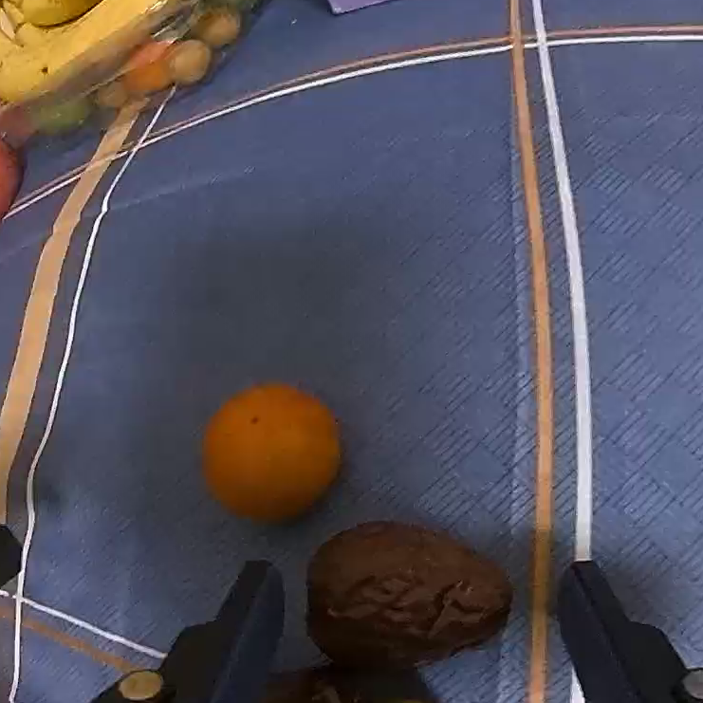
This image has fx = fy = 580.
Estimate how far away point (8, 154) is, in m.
0.28
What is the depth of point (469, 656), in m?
0.13
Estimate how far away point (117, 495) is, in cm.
17.9
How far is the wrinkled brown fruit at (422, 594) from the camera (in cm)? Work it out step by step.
Physical size ≈ 4.3 cm
Endpoints: (308, 594), (511, 594)
Size in pixels = 511 - 308 = 203 px
Distance from the camera = focal length * physical size / size in pixels = 580 * 4.3 / 203 = 12.3 cm
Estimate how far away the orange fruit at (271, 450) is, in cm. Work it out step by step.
Physical size ≈ 3.5 cm
Endpoints: (271, 383), (271, 522)
Size in pixels = 522 - 383 = 139 px
Distance from the camera = focal length * physical size / size in pixels = 580 * 3.5 / 139 = 14.6 cm
